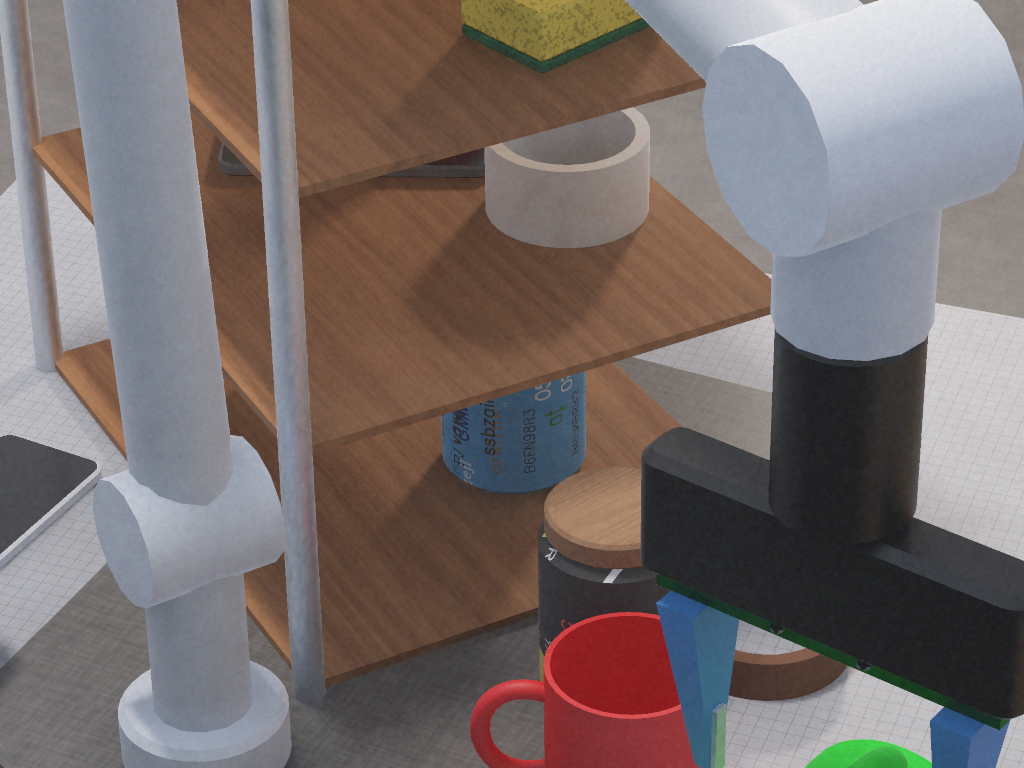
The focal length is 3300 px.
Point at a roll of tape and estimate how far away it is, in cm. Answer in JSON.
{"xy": [572, 182], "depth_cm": 179.1}
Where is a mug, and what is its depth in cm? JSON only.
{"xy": [603, 680], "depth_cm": 166.6}
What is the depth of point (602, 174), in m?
1.793
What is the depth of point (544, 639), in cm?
170.5
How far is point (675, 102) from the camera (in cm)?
371.3
